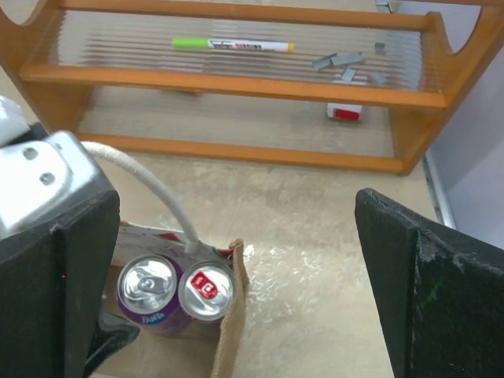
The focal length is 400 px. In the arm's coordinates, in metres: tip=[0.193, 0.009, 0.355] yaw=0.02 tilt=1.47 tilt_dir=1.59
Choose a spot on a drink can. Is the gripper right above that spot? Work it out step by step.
Drink can: at (207, 285)
Spot straight below the gripper: (242, 328)
Error right in the image ≈ -0.030 m
Error up in the image ≈ 0.023 m
Image right, in the arm's axes = (cos(yaw), sin(yaw)) = (cos(0.02), sin(0.02)) = (1.000, 0.020)
Image up, in the arm's axes = (-sin(yaw), cos(yaw)) = (-0.020, 1.000)
Move = error right · image right + error up · image up = -0.030 · (1.000, 0.020) + 0.023 · (-0.020, 1.000) = (-0.030, 0.022) m
Goal = tip + move = (0.193, 0.009) + (-0.030, 0.022) = (0.163, 0.031) m
Distance to move = √((-0.030)² + 0.022²) = 0.037 m
Lined up (within 0.02 m)? 0.037 ≥ 0.02, so no
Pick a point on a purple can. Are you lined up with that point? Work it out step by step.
Purple can: at (148, 280)
Spot straight below the gripper: (242, 328)
Error right in the image ≈ -0.085 m
Error up in the image ≈ 0.033 m
Image right, in the arm's axes = (cos(yaw), sin(yaw)) = (cos(0.02), sin(0.02)) = (1.000, 0.020)
Image up, in the arm's axes = (-sin(yaw), cos(yaw)) = (-0.020, 1.000)
Move = error right · image right + error up · image up = -0.085 · (1.000, 0.020) + 0.033 · (-0.020, 1.000) = (-0.086, 0.031) m
Goal = tip + move = (0.193, 0.009) + (-0.086, 0.031) = (0.107, 0.040) m
Distance to move = √((-0.086)² + 0.031²) = 0.091 m
Lined up (within 0.02 m)? 0.091 ≥ 0.02, so no
